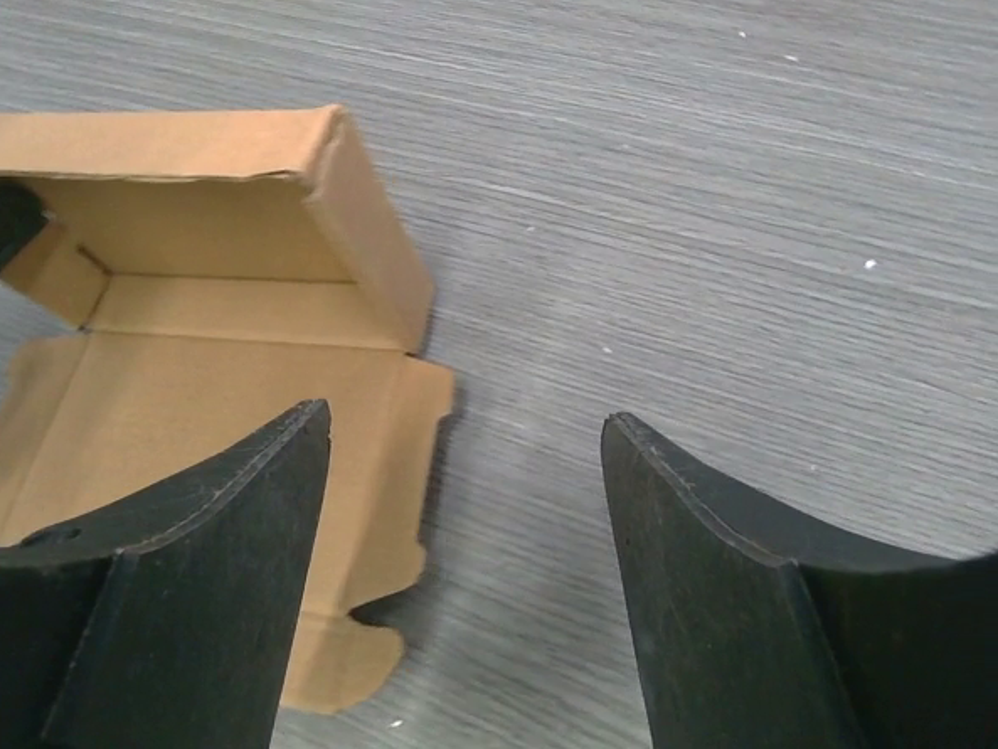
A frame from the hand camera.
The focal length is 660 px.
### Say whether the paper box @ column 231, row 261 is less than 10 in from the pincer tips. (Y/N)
Y.

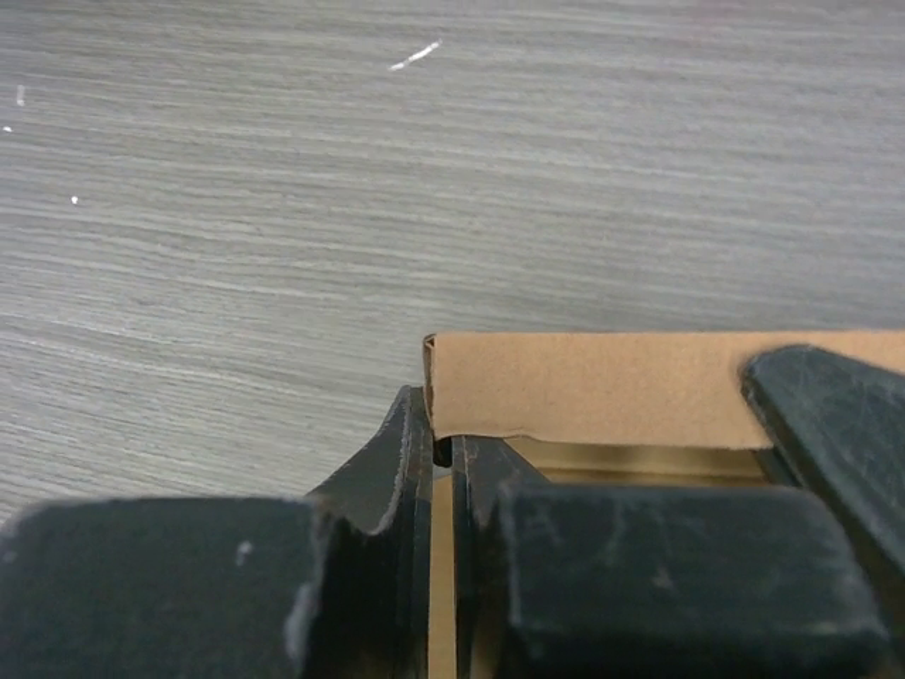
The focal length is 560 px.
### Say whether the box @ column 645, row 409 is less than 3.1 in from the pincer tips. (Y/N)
Y.

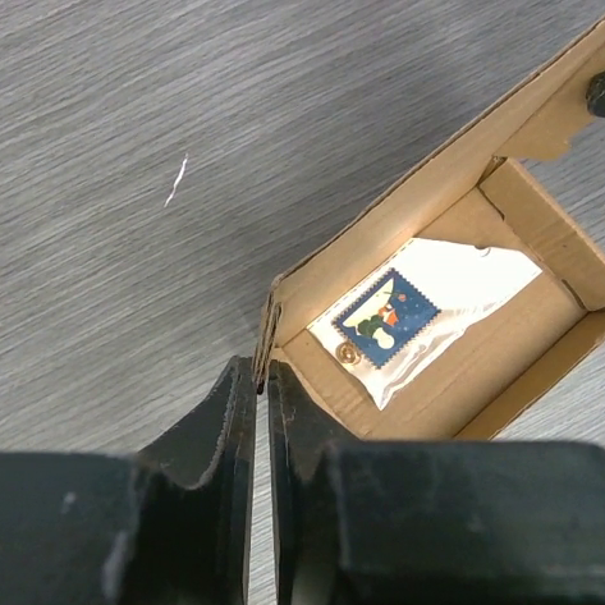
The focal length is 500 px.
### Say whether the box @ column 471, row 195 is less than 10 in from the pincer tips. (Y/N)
Y.

